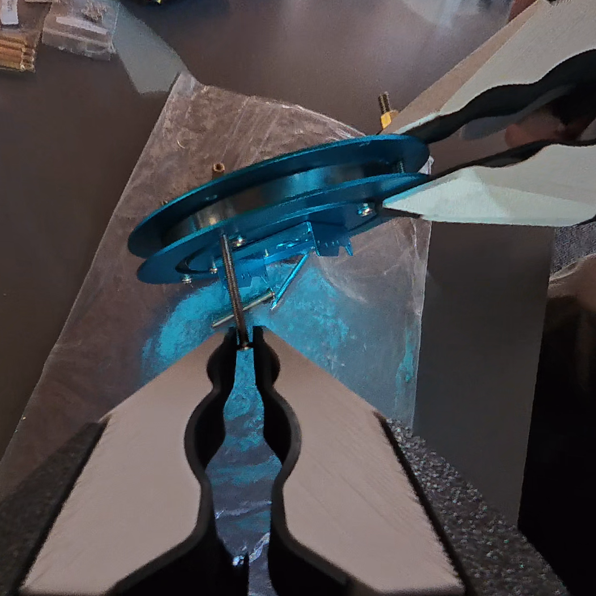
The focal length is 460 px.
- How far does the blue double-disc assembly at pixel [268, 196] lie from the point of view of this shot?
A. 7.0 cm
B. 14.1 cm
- B
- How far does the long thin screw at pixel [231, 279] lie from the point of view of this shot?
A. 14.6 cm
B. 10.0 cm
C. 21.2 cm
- A
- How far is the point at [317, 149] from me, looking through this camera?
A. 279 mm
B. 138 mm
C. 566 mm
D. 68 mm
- B
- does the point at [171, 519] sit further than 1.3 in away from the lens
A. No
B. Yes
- B
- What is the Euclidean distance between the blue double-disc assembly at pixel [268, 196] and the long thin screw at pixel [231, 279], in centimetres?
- 2.7 cm.
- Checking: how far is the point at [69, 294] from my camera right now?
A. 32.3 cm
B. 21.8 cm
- B
